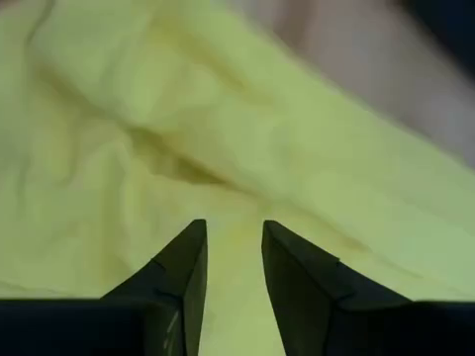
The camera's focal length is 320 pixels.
What distance along the pointing axis separates the jaws from the cloth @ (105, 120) (centimetres)? Roughly is fine. Answer: 12 cm
The cloth — how much sideways and how much up or down to line up (centimetres)? Roughly is fine. Answer: 8 cm to the left; 2 cm up
